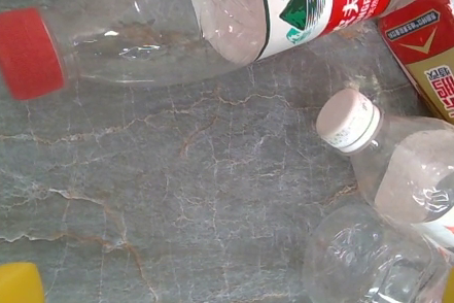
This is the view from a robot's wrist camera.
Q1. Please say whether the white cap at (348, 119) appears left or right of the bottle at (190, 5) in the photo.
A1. Right.

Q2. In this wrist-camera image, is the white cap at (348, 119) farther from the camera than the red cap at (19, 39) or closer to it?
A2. Farther.

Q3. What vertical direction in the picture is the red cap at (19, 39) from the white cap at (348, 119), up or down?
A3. Up.

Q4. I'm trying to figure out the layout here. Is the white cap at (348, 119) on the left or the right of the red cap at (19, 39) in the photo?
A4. Right.

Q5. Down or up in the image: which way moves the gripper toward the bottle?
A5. Up.

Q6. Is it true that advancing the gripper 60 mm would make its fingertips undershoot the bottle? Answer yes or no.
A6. Yes.

